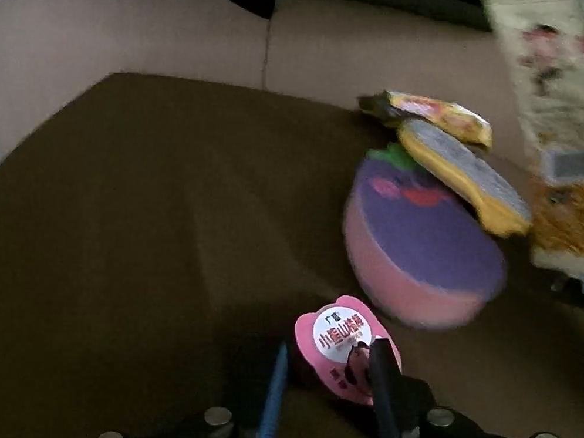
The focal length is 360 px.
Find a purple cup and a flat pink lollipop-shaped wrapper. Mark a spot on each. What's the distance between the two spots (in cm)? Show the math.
Purple cup: pixel (420, 250), depth ~ 14.7 cm
Flat pink lollipop-shaped wrapper: pixel (341, 356), depth ~ 11.8 cm
Offset in the image plane ~ 4.9 cm
Depth offset = 14.7 - 11.8 = 2.9 cm
Straight-line distance = sqrt(offset in the image plane**2 + depth offset**2) = sqrt(4.9**2 + 2.9**2) = 5.7 cm
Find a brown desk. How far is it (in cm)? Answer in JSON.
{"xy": [91, 238], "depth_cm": 15.1}
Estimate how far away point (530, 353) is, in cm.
16.1
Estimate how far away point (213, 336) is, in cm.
13.6
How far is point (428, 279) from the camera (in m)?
0.137
